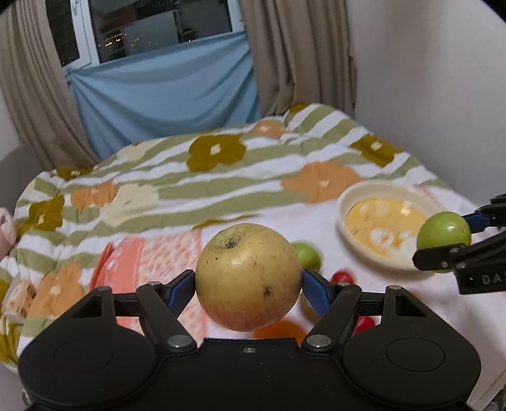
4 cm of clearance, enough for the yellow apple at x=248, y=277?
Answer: No.
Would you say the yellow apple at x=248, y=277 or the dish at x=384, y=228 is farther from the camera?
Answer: It would be the dish.
